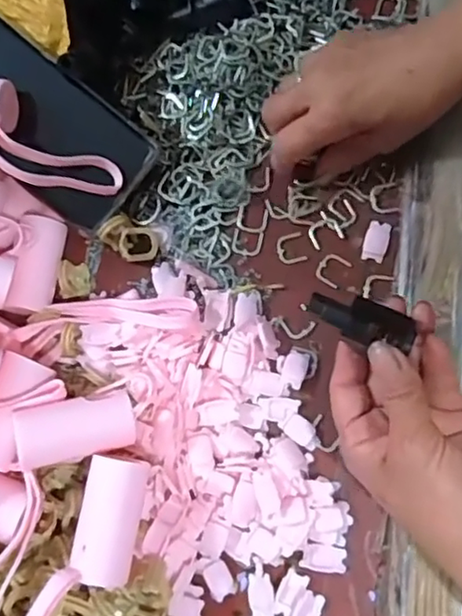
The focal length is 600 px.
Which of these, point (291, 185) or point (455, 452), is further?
point (291, 185)

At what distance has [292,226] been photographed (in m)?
0.383

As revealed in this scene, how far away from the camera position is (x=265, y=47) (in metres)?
0.399

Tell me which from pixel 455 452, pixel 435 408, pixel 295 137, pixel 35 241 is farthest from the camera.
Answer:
pixel 35 241

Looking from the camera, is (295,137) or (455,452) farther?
(295,137)

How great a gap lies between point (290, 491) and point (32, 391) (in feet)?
0.501

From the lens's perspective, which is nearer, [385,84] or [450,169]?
[385,84]

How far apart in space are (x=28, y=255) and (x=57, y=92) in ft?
0.351

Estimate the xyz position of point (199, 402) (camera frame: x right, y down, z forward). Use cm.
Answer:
(-1.9, 5.5, 35.9)

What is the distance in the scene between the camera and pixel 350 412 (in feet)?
1.025

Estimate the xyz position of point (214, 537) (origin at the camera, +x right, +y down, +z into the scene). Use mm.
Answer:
(-10, 128, 344)

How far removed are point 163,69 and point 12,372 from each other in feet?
0.754

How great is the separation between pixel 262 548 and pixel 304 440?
64 mm

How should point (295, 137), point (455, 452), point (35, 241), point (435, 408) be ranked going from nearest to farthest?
1. point (455, 452)
2. point (435, 408)
3. point (295, 137)
4. point (35, 241)

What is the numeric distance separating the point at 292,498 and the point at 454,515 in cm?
10.3

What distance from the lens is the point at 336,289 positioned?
14.61 inches

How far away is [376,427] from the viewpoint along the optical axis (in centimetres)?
30.2

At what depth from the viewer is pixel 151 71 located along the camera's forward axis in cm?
41.7

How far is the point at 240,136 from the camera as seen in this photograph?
39.7 centimetres

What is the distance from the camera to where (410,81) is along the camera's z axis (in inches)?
12.32

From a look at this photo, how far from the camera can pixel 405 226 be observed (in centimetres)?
36.1

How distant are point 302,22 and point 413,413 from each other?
0.268 m

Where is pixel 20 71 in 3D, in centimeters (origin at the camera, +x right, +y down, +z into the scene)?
(-13.7, -15.5, 38.4)
